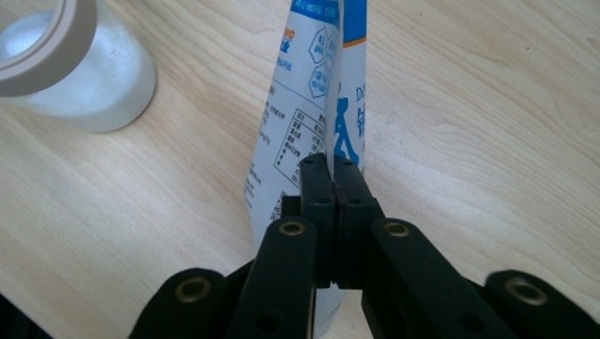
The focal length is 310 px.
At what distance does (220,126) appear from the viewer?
228mm

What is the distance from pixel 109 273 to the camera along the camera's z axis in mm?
212

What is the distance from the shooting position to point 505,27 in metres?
0.247

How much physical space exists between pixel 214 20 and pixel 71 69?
4.75 inches

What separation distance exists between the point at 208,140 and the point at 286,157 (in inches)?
4.01

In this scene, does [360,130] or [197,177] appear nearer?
[360,130]

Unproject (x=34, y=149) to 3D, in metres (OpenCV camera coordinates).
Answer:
(-0.192, -0.015, 0.221)

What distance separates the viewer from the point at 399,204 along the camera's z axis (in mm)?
225

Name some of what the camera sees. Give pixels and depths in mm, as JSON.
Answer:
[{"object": "pouch", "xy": [312, 106], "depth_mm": 127}]

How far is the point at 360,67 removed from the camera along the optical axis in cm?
10.7

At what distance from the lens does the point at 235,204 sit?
221 millimetres

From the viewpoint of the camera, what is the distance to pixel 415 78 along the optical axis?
238 millimetres

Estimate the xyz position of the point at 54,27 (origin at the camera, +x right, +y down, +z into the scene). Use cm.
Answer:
(-11.0, -6.4, 13.7)

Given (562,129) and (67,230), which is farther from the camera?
(562,129)

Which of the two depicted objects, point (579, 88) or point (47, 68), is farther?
point (579, 88)

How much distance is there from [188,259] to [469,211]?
0.206m

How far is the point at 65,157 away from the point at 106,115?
56mm

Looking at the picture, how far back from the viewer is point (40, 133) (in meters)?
0.222
